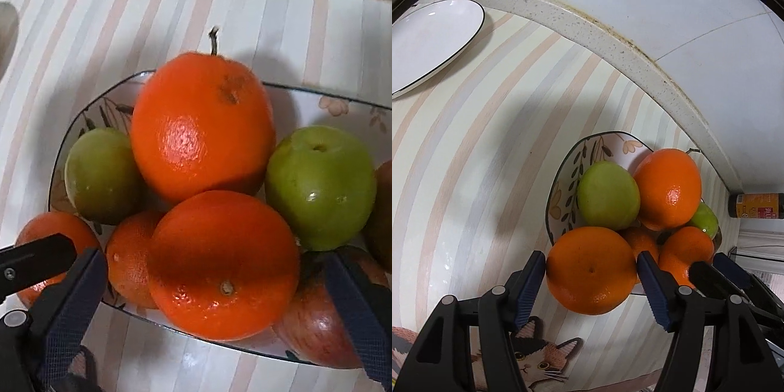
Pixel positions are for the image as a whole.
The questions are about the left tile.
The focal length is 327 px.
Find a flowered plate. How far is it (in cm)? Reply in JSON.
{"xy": [391, 123], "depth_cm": 17.7}
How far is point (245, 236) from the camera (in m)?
0.116
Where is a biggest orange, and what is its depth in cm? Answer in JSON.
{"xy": [202, 129], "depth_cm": 14.2}
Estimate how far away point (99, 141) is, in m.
0.179
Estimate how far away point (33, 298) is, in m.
0.139
